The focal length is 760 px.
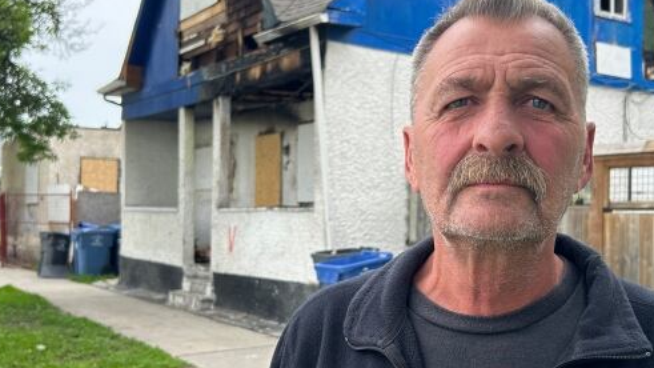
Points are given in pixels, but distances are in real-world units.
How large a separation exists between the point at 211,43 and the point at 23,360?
19.0 ft

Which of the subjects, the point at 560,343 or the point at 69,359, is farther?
the point at 69,359

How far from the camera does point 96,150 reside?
98.4 ft

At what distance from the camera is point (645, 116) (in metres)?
12.8

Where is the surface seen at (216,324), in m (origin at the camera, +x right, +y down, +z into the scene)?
(-1.48, 1.88, 10.38)

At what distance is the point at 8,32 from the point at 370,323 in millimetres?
11276

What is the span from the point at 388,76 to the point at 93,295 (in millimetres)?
6933

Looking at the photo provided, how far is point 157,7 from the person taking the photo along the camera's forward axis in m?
13.9

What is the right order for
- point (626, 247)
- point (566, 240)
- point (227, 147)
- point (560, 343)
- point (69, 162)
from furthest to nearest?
point (69, 162) > point (227, 147) > point (626, 247) > point (566, 240) > point (560, 343)

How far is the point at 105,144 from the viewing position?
3019cm

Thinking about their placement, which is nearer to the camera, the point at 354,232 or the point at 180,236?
the point at 354,232

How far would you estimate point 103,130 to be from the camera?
3034 cm

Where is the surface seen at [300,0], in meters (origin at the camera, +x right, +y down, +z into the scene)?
(-0.35, -2.42, 10.08)

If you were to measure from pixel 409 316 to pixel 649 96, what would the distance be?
12.5 metres

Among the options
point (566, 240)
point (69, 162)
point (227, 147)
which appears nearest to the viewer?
point (566, 240)

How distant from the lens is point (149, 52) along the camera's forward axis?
1416 centimetres

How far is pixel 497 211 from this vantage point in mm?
1659

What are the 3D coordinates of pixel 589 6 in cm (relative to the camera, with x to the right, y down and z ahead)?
(424, -287, 1208)

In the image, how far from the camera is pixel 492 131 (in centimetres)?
168

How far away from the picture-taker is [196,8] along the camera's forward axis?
12.5 m

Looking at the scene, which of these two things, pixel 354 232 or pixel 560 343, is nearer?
pixel 560 343

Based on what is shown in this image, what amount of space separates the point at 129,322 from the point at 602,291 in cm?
958

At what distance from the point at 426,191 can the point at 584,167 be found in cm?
40
